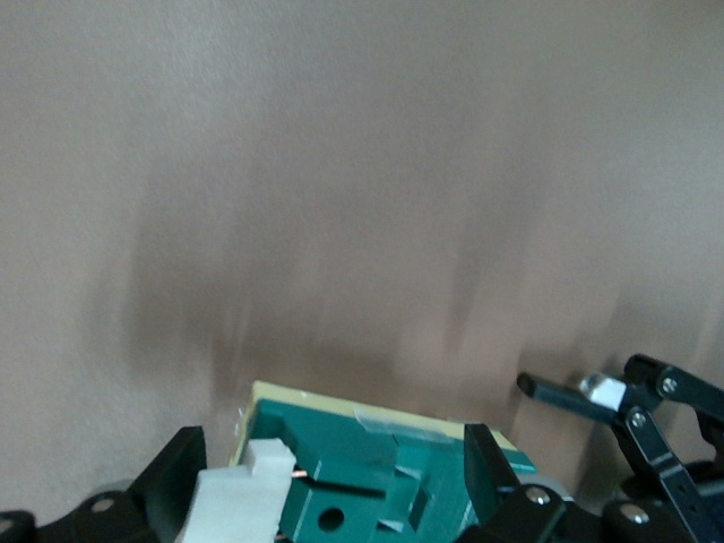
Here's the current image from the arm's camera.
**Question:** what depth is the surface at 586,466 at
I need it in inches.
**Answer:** 9.0in.

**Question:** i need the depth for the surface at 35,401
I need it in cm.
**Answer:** 15.3cm.

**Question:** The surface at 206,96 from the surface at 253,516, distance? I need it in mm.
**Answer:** 140mm.

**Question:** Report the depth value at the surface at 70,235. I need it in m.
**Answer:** 0.148m.

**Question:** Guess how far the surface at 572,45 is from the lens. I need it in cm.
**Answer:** 18.9cm.

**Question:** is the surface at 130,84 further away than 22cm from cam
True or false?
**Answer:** False.

